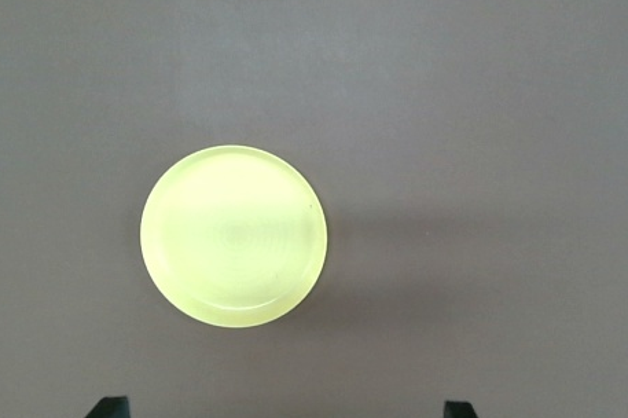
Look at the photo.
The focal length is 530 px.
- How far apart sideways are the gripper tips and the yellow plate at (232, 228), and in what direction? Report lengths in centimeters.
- 8.1 centimeters to the left
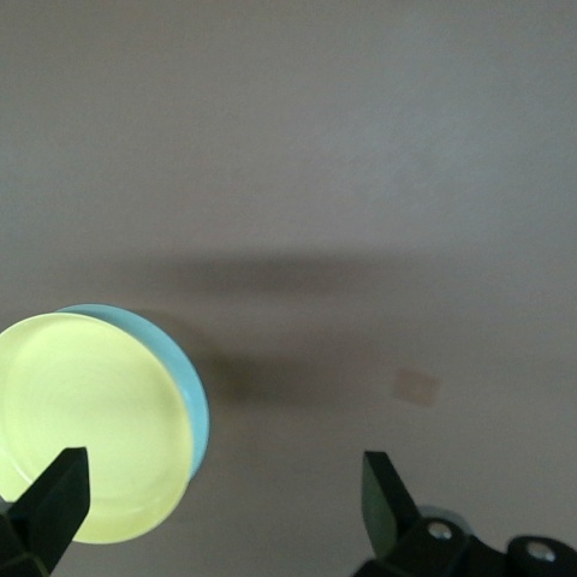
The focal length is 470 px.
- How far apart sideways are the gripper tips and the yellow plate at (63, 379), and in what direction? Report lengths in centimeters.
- 14.0 centimeters to the left
